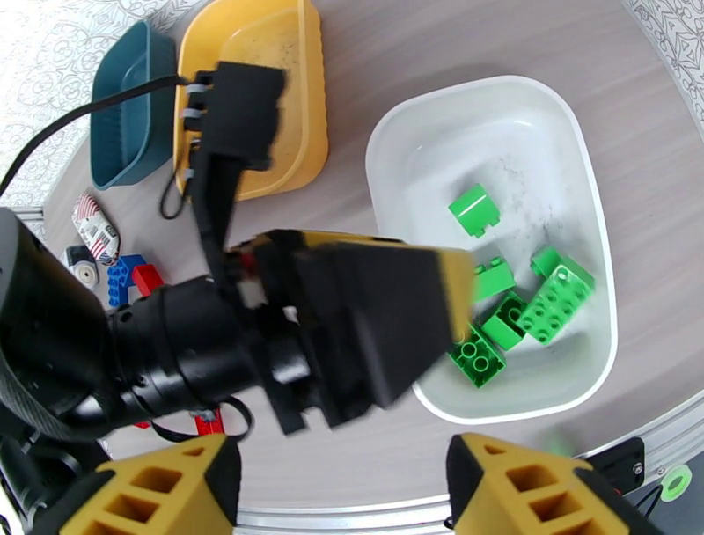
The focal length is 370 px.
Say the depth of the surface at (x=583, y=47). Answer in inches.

9.3 in

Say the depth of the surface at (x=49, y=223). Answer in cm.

64.1 cm

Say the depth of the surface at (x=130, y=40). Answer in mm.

397 mm

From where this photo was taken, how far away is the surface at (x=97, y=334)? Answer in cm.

11.8 cm

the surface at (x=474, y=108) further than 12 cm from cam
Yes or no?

yes

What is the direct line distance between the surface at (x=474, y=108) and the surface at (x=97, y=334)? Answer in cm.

29.3 cm

